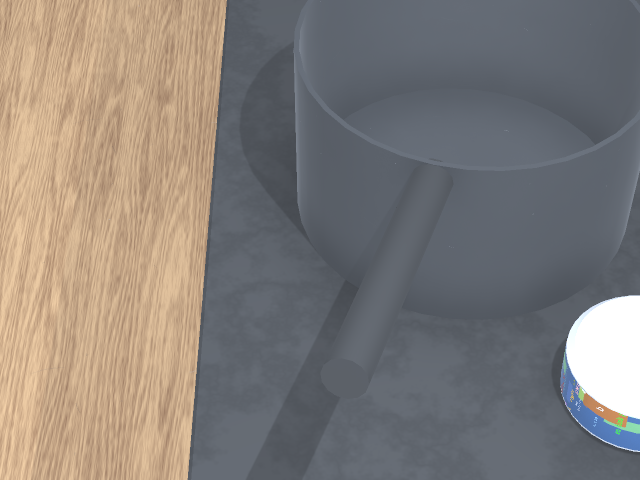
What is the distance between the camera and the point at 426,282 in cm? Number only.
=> 95.4
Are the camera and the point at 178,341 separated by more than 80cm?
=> Yes
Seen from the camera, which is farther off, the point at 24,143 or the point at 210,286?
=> point at 24,143
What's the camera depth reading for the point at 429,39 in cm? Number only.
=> 107.4
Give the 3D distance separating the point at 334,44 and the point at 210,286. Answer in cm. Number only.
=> 16.3
